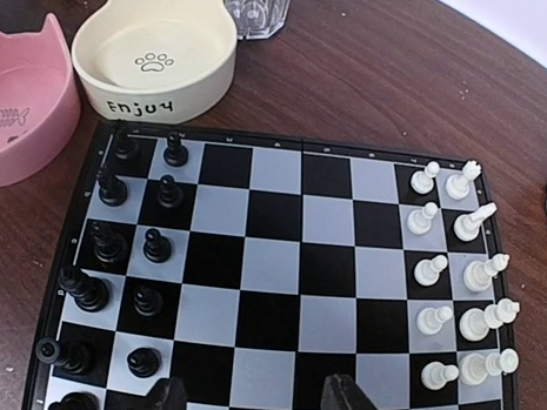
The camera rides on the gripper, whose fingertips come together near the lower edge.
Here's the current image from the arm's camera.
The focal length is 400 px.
Prompt: Determine if the end effector, advanced 2 in along its pointing direction, would still be short of the white chessmen @ (479, 275). True or false?
Response: True

Prompt: Which way is the white chessmen @ (479, 275) from the fingertips, left or right, and how far?
Response: Measured left/right from the fingertips, the white chessmen @ (479, 275) sits 5.5 in right.

Prompt: Figure out the distance from the fingertips to the board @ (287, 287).
Response: The separation between the fingertips and the board measures 4.8 in.

Prompt: tcp to the cream cat bowl @ (154, 51) along the approach axis, how far
Response: For the fingertips to be even with the cream cat bowl @ (154, 51), the arm must advance 10.5 in.

